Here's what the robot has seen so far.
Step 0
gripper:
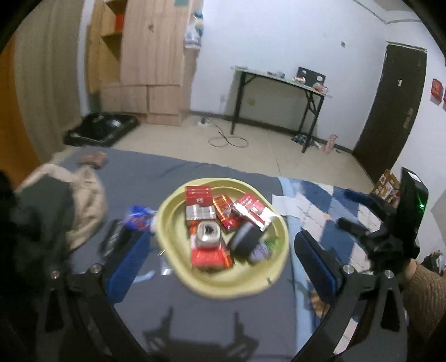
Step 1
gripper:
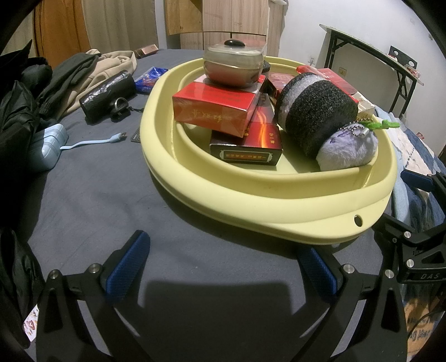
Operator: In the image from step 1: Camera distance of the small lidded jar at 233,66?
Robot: 88 millimeters.
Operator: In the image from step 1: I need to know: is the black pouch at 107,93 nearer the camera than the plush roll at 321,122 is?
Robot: Nope.
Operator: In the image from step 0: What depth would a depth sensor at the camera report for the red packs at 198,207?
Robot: 347 millimeters.
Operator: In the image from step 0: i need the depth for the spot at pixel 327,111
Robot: 1928 millimeters.
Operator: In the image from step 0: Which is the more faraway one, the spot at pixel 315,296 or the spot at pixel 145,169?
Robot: The spot at pixel 145,169.
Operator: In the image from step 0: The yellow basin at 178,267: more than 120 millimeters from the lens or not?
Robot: Yep.
